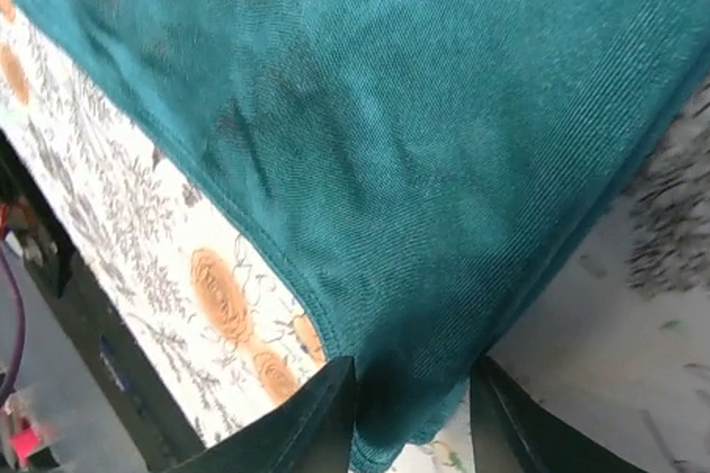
Is the gripper going to be short of the napkin at column 433, row 113 even after moving 0.06m in the direction it points?
Answer: no
